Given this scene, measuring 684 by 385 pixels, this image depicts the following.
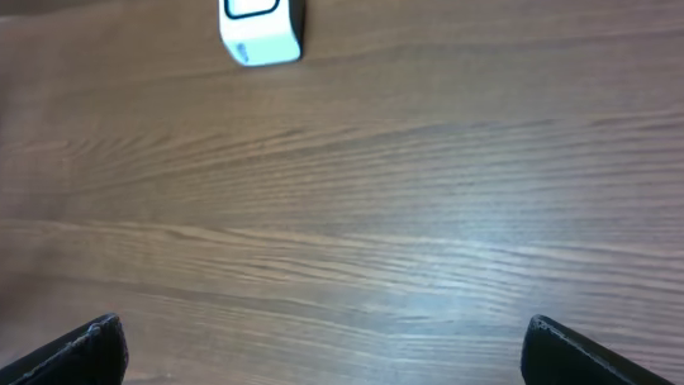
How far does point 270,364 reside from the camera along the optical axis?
0.405 metres

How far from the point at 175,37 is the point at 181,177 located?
0.229 metres

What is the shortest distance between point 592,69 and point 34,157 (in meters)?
0.735

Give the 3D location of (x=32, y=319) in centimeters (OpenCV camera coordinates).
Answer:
(-39.7, 16.3, 50.4)

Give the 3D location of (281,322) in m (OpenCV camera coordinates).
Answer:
(-0.061, 0.131, 0.414)

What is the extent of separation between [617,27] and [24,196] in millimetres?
772

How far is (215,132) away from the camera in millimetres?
510

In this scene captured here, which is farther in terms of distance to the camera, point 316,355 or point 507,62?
point 507,62

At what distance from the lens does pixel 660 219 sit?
352 millimetres

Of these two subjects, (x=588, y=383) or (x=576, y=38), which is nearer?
(x=588, y=383)

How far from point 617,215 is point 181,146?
477mm

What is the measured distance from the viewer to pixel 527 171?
0.393 m

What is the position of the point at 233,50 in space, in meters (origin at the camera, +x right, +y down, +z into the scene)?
(-0.133, -0.175, 0.495)

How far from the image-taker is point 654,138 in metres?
0.372

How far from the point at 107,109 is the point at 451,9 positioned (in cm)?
48.9

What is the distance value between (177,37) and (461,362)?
0.555m

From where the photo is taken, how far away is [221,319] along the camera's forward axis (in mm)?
433

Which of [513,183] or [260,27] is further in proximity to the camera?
[260,27]

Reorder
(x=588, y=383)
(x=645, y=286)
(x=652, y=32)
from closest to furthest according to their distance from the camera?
(x=588, y=383)
(x=645, y=286)
(x=652, y=32)

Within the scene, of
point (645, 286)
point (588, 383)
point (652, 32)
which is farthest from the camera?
point (652, 32)

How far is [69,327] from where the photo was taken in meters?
0.485

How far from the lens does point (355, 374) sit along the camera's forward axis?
1.248 feet

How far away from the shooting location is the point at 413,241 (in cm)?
40.2
